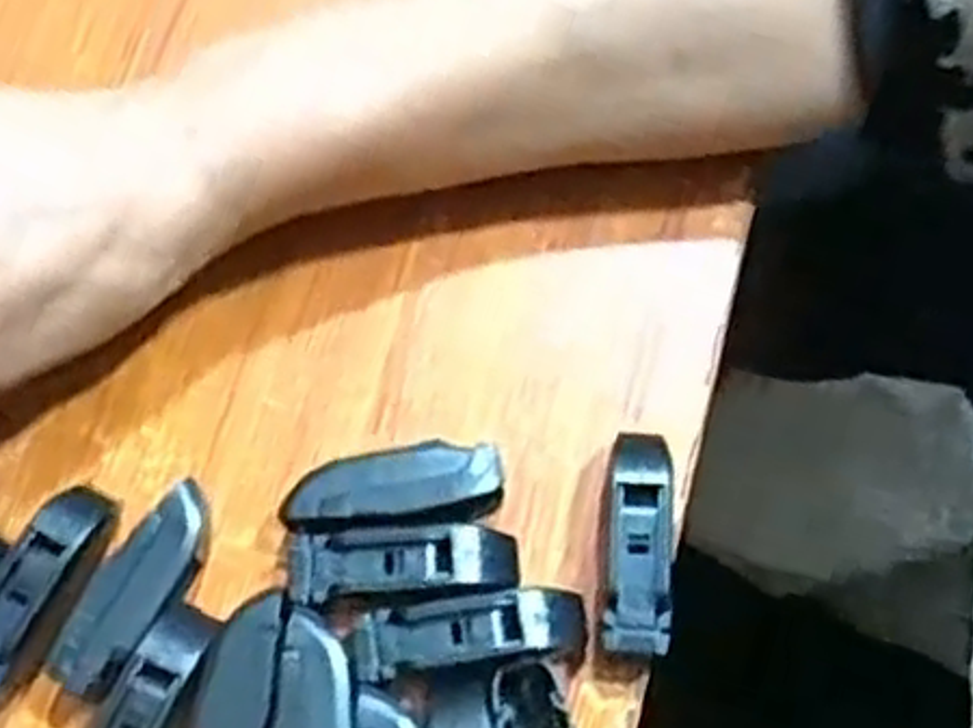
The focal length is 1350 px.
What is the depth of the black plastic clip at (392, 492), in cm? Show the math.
Edge pixels: (283, 500), (504, 482)
Physical size ≈ 5.6 cm
Apparent size = √((504 − 283)² + (500 − 482)²) = 222 px
Depth = focal length × physical size ÷ apparent size = 1350 × 5.6 ÷ 222 = 34.1 cm
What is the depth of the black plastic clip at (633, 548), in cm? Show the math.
Edge pixels: (644, 433), (633, 663)
Physical size ≈ 5.7 cm
Apparent size = √((644 − 633)² + (663 − 433)²) = 230 px
Depth = focal length × physical size ÷ apparent size = 1350 × 5.7 ÷ 230 = 33.5 cm
